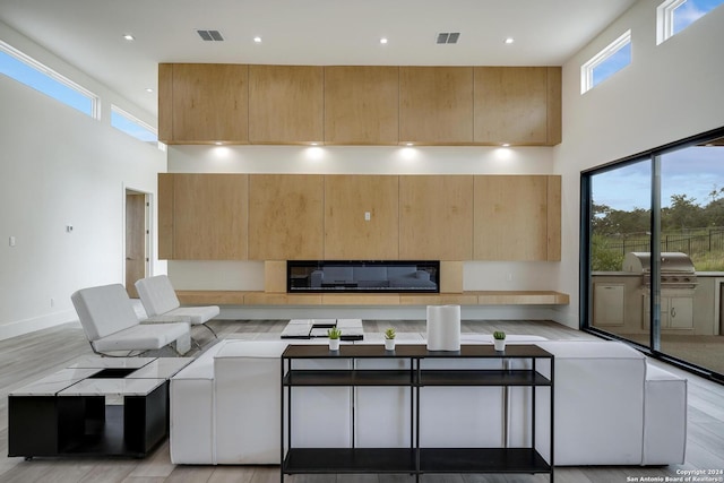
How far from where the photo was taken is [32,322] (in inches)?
216

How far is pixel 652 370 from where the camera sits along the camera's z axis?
225 centimetres

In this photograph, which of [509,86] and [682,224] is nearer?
[682,224]

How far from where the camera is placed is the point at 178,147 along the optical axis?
20.8ft

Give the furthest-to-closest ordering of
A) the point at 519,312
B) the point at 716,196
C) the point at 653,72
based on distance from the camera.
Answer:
the point at 519,312 > the point at 653,72 > the point at 716,196

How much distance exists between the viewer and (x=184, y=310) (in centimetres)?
509

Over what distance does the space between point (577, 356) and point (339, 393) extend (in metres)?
1.22

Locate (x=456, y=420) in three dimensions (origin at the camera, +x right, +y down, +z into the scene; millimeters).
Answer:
(488, 923, 2154)

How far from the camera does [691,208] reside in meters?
3.96

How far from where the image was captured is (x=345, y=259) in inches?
243

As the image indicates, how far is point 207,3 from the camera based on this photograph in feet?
15.0

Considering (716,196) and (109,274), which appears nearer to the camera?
(716,196)

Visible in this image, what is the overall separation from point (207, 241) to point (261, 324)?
1458mm

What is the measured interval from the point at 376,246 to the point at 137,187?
515cm

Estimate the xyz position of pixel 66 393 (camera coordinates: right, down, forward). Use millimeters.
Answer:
(-1607, 824, 2266)

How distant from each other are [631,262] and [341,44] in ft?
14.7

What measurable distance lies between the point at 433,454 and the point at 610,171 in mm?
4637

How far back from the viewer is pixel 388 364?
215 centimetres

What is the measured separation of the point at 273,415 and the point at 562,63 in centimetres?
636

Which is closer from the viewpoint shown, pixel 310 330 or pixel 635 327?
pixel 310 330

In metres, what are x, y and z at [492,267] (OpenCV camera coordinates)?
(2.03, 0.40, 6.48)

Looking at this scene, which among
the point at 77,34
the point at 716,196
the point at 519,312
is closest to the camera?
the point at 716,196

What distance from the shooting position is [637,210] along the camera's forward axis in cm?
472
